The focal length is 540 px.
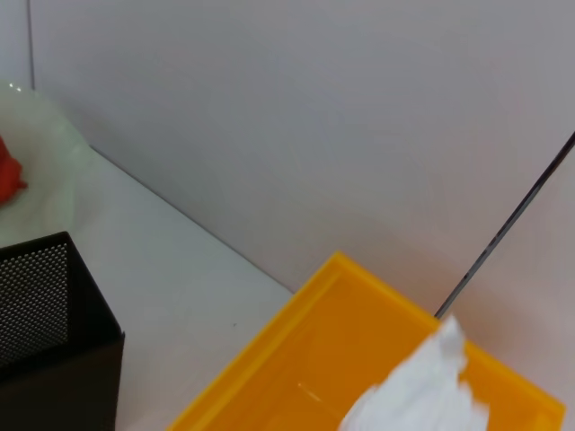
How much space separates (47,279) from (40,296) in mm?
12

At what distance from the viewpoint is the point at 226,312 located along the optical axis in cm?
40.5

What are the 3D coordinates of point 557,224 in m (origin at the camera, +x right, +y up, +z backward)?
(0.137, -0.004, -0.285)

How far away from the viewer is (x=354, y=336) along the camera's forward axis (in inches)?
13.20

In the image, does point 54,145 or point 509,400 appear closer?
point 509,400

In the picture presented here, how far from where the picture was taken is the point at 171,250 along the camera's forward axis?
432 mm

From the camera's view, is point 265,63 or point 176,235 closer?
point 265,63

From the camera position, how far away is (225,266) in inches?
17.20

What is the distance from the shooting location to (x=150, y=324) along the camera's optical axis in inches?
14.98

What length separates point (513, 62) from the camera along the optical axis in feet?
0.843

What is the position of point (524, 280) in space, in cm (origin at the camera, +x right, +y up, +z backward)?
(13.1, -3.6, -31.1)

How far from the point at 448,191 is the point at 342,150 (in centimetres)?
6.8

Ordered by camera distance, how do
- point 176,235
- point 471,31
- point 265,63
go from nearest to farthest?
point 471,31 → point 265,63 → point 176,235

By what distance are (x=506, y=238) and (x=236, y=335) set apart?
0.197 m

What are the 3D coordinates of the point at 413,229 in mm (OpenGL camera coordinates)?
(74, -8, -336)

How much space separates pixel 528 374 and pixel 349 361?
0.112 meters

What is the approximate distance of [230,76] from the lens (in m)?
0.350

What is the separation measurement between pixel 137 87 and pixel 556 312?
0.321m

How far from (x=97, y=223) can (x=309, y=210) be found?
6.87 inches

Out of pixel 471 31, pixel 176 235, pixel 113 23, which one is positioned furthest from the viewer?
pixel 176 235

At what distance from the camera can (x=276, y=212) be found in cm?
39.4

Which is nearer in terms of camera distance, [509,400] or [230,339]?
[509,400]

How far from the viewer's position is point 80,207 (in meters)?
0.437
